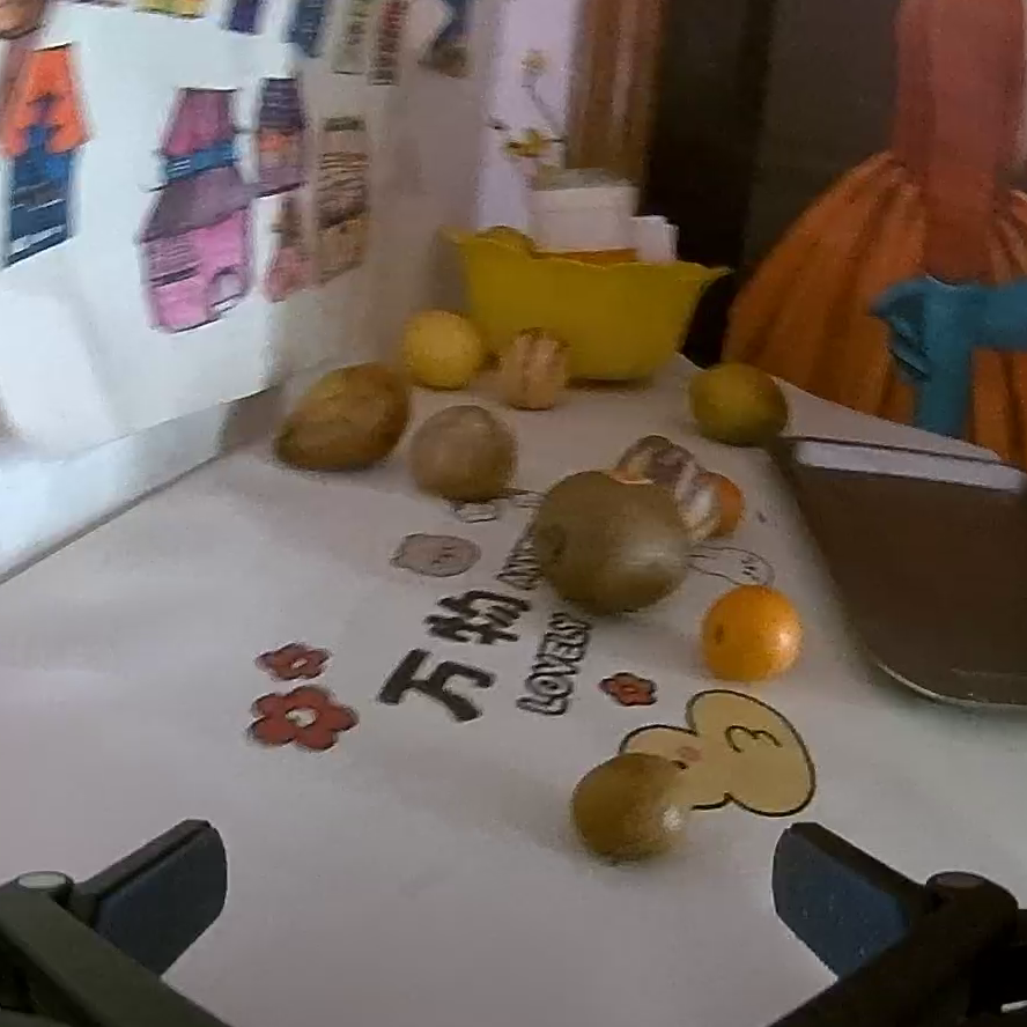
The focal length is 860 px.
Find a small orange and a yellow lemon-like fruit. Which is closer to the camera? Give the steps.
Small orange: pixel (747, 635), depth ≈ 28.1 cm
Yellow lemon-like fruit: pixel (444, 351), depth ≈ 56.2 cm
Depths: 28.1 < 56.2
Closer: small orange
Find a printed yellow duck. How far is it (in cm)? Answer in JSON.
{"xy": [736, 754], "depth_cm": 25.5}
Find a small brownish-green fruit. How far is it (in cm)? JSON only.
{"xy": [629, 807], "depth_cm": 20.2}
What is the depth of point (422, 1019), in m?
0.164
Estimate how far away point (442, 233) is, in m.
0.641
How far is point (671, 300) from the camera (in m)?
0.589
